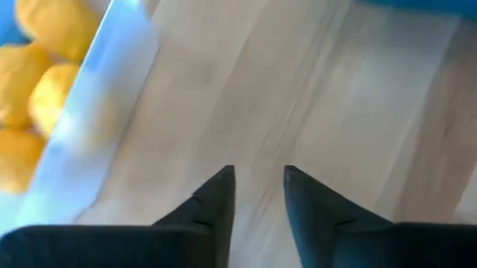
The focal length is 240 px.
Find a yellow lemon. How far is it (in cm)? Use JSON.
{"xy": [22, 144], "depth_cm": 16.3}
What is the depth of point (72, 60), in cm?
18.4
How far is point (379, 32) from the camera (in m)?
0.17
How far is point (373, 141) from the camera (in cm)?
16.6
